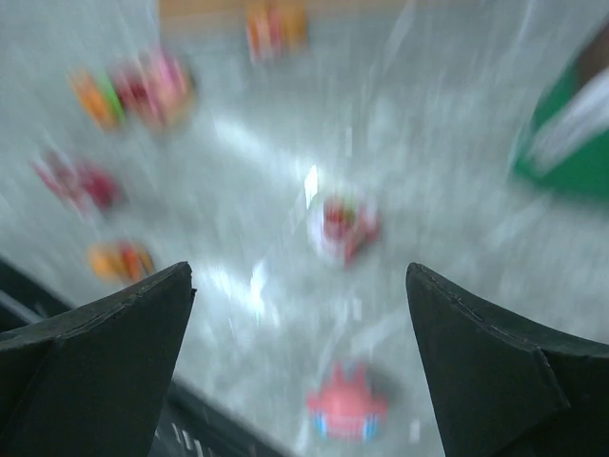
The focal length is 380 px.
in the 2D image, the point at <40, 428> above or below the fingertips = below
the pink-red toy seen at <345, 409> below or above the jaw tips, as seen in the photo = below
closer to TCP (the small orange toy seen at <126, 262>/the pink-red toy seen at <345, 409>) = pink-red toy
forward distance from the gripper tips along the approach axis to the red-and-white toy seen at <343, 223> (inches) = 4.6
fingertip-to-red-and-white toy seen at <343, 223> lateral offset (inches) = 1.2 right
